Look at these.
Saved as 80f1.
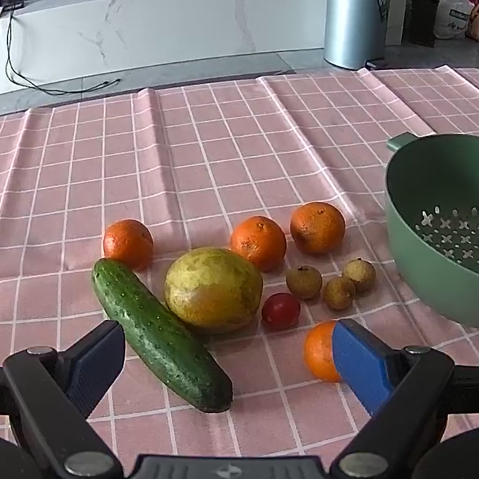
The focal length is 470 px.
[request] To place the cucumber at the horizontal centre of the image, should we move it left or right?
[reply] Right.
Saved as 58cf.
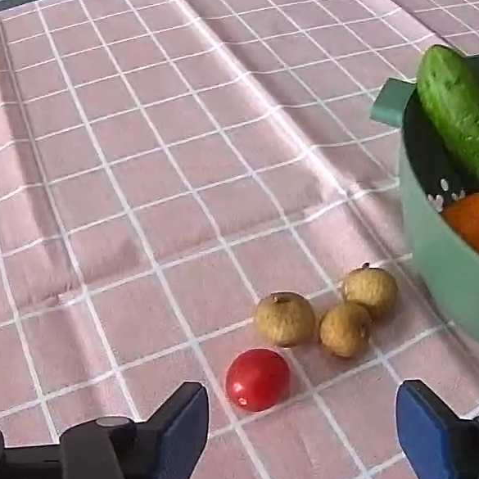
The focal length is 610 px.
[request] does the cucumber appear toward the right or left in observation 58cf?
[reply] Right.
